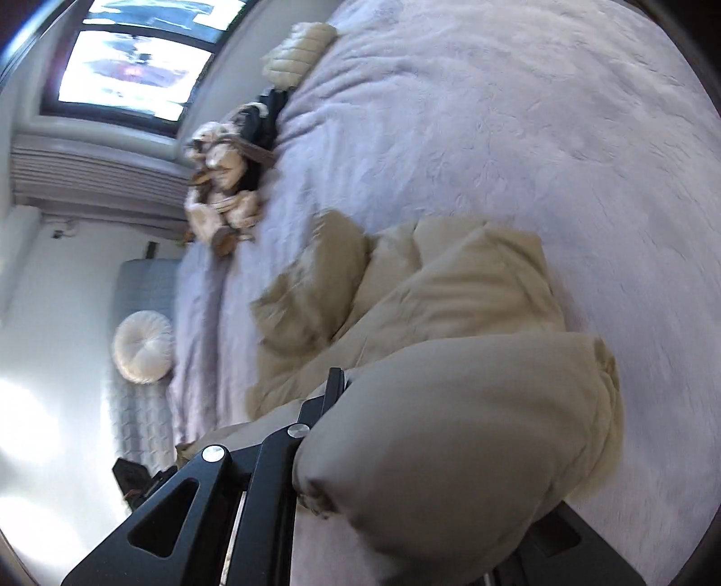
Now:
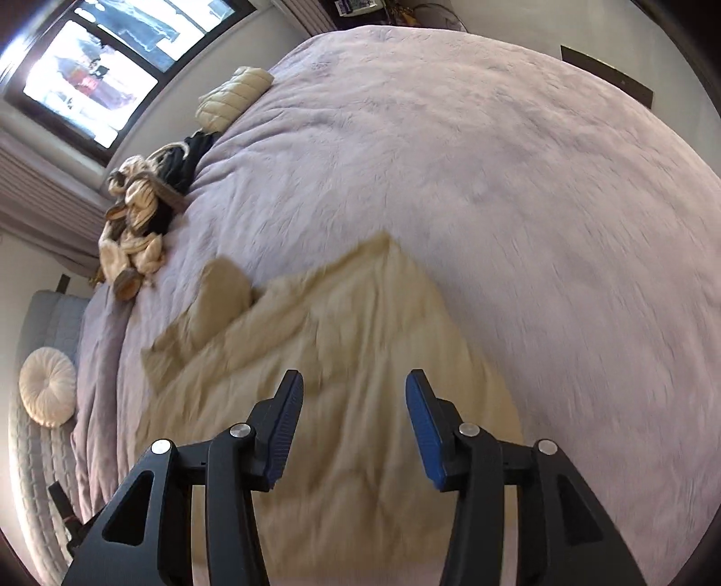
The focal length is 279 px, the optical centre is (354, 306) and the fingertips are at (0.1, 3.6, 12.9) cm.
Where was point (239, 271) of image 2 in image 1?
[348, 220]
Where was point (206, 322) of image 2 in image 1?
[323, 273]
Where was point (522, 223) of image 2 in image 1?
[618, 181]
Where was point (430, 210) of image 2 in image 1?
[532, 160]
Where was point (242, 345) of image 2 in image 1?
[363, 293]
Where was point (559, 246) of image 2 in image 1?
[652, 207]
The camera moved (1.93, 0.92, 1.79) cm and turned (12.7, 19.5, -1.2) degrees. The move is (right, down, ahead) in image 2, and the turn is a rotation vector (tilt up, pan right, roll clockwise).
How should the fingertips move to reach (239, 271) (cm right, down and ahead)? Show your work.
Match in image 1: (348, 220)
Lens distortion: too large to triangulate
Depth ≈ 30.3 cm
Right of the camera ≈ -13.4 cm
Down from the camera ≈ -4.2 cm
Offset = (right, down, depth) − fingertips = (-13.4, -4.2, 30.3) − (0.1, 3.6, 12.9) = (-13.5, -7.8, 17.4) cm
Between the fingers? no
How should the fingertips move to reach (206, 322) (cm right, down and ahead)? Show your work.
Match in image 1: (323, 273)
Lens distortion: too large to triangulate
Depth ≈ 26.8 cm
Right of the camera ≈ -15.8 cm
Down from the camera ≈ 1.6 cm
Offset = (right, down, depth) − fingertips = (-15.8, 1.6, 26.8) − (0.1, 3.6, 12.9) = (-15.9, -2.0, 13.9) cm
Between the fingers? no
